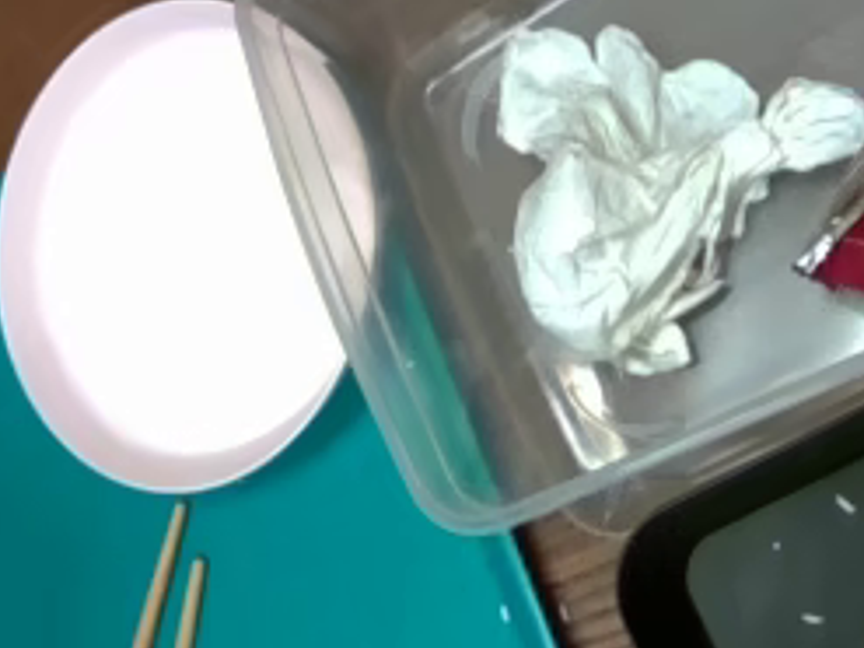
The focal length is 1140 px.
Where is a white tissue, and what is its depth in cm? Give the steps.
Pixel: (659, 148)
Opposite edges: (618, 362), (699, 61)
Span in the image = sqrt((699 - 618)**2 + (362 - 61)**2) = 312 px
True span ~ 10.2 cm
Distance = focal length * true span / span in the image = 1140 * 10.2 / 312 = 37.3 cm
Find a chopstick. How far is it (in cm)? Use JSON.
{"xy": [162, 576], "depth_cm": 44.3}
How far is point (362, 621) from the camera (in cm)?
40.6
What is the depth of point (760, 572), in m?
0.347
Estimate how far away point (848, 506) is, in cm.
33.9
